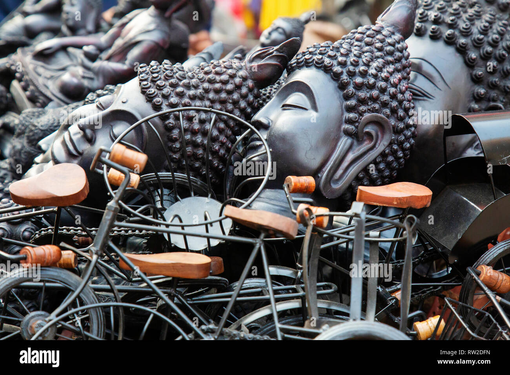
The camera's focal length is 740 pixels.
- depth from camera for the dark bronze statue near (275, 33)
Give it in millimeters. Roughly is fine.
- 638 millimeters from the camera.
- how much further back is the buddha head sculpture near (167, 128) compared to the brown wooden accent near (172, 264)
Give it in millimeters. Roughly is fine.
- By about 122 millimeters.
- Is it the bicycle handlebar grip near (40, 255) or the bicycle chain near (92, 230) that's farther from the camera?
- The farther one is the bicycle chain.
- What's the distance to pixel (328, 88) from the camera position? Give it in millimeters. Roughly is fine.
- I'd say 534 millimeters.
